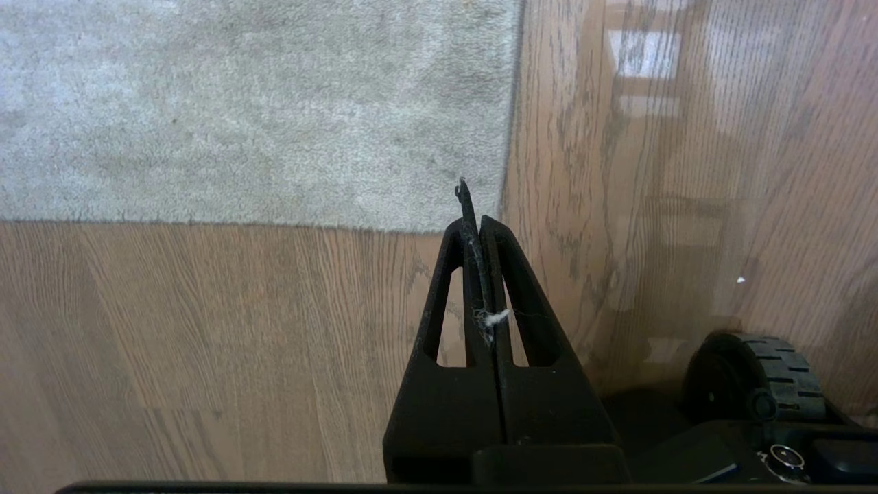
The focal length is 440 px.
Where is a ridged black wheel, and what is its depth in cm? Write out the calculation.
Location: (751, 381)
Edges: (685, 377), (815, 377)
Span in the image = 815 - 685 = 130 px
Actual span ~ 13.5 cm
Depth = focal length * actual span / span in the image = 440 * 13.5 / 130 = 45.7 cm
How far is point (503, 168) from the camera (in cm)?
46.0
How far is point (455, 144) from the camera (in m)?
0.44
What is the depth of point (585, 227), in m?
0.49
